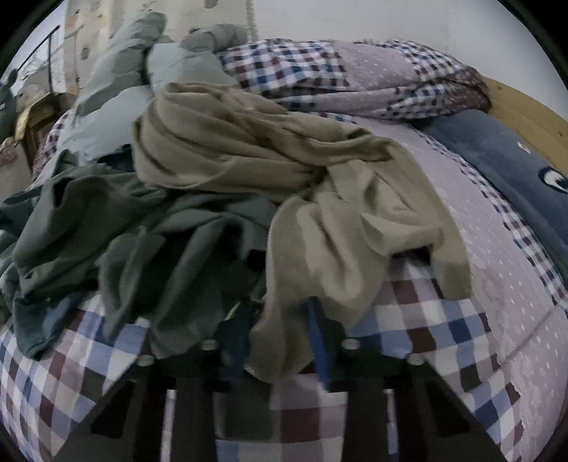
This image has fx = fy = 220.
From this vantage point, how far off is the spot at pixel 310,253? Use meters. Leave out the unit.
0.14
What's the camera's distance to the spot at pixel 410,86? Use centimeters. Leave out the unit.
44
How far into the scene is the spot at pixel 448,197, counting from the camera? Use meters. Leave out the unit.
0.27
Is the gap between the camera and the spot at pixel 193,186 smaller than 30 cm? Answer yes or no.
Yes.
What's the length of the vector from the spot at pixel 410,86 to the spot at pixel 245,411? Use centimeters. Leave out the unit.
79
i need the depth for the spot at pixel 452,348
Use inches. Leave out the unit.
5
